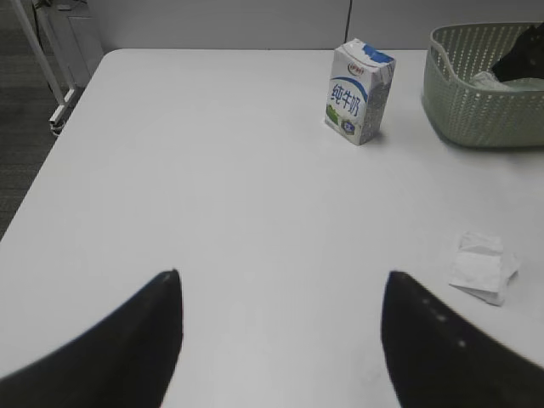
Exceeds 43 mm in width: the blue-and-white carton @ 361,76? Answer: yes
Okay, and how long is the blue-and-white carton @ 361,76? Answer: I'd say 111 mm.
